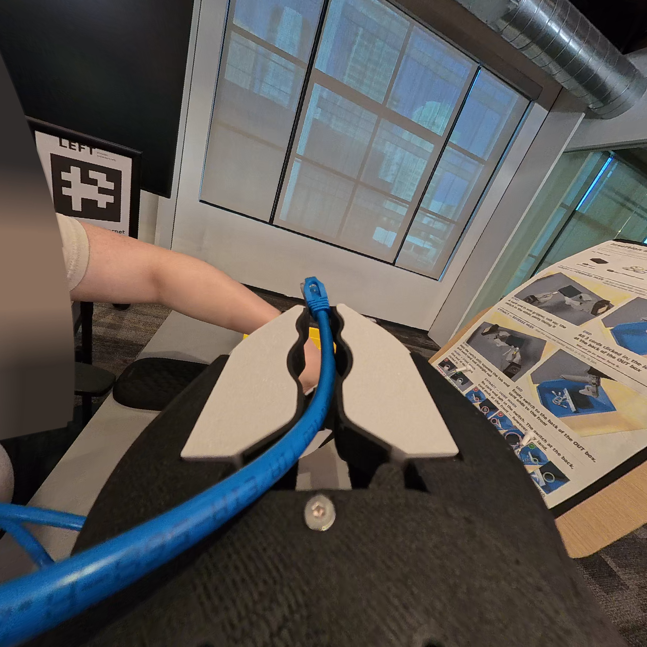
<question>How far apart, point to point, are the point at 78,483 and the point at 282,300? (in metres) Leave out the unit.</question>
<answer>2.816</answer>
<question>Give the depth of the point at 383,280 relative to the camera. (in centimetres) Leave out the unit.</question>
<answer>337.7</answer>
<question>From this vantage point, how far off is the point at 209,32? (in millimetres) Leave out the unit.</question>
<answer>2135</answer>
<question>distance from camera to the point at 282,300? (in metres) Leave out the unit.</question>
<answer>3.107</answer>
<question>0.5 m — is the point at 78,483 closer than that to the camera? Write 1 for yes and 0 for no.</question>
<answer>1</answer>
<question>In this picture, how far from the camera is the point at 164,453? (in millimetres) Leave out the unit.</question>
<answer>64</answer>
